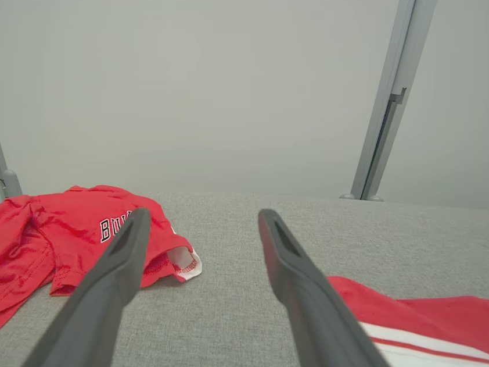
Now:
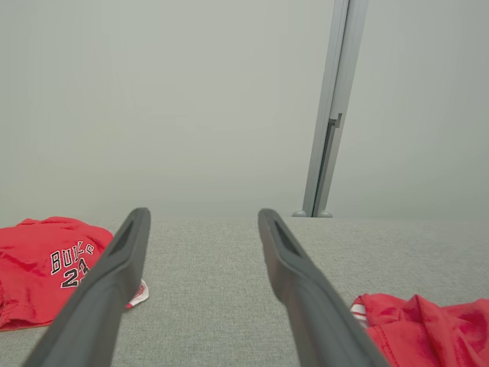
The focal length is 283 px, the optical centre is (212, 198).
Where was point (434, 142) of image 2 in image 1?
out of view
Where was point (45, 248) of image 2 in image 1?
[94, 216]
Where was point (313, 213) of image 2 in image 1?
[362, 196]
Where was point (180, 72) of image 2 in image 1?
[228, 39]
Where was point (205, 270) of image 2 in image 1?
[259, 248]
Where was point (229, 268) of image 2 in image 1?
hidden
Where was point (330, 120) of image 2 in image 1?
[392, 95]
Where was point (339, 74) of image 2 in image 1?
[406, 42]
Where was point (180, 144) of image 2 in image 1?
[223, 117]
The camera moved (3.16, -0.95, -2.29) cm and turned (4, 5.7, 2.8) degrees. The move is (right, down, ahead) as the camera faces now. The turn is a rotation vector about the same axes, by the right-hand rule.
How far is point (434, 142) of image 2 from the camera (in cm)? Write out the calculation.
Match in image 1: out of view, so can't triangulate
Depth by eye ≈ 69.6 cm
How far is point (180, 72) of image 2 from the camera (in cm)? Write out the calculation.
Match in image 1: (228, 39)
Lens distortion: small
Without the rotation = (228, 39) rotated by (-4, -5.7, -2.8) degrees = (193, 64)
Shift in x = 193 - 180 = 13 px
Pixels from centre = 193 - 212 = -19 px
Depth = (focal length * move right - pixels from centre * move ahead) / shift = (283 * 3.16 - (-19) * (-2.29)) / 13 = (894.28 - 43.51) / 13 = 850.77 / 13 = 65.4 cm
